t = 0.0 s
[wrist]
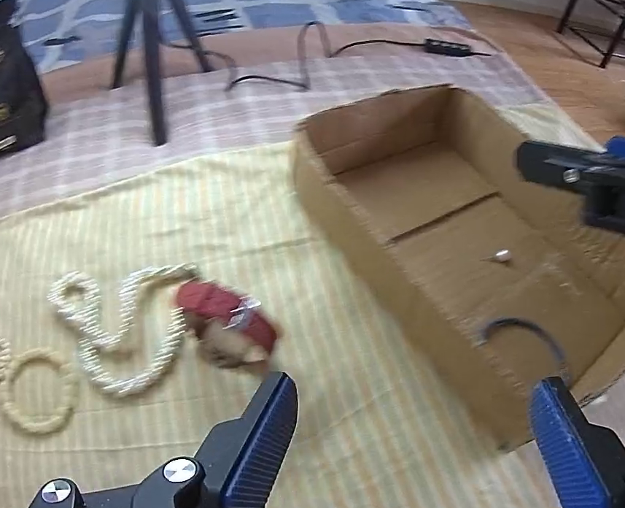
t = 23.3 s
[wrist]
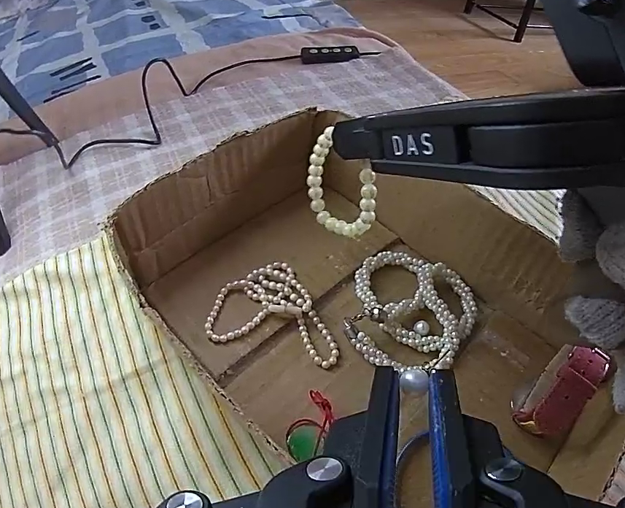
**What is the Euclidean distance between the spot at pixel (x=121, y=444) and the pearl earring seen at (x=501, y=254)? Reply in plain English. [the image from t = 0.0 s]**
My estimate is 29.2 centimetres.

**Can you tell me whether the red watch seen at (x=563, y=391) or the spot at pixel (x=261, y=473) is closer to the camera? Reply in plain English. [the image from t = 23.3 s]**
The nearer one is the red watch seen at (x=563, y=391).

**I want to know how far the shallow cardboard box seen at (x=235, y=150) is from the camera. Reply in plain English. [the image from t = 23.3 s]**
26.6 centimetres from the camera.

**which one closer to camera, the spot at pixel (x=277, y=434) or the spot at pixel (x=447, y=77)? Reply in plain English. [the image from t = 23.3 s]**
The spot at pixel (x=277, y=434) is in front.

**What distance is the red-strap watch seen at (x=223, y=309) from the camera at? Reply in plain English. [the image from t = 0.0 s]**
Depth: 22.5 centimetres.

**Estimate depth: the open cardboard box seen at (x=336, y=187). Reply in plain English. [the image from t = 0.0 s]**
The depth is 26.6 centimetres.

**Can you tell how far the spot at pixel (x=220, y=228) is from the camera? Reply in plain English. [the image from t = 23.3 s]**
28.3 centimetres or so.

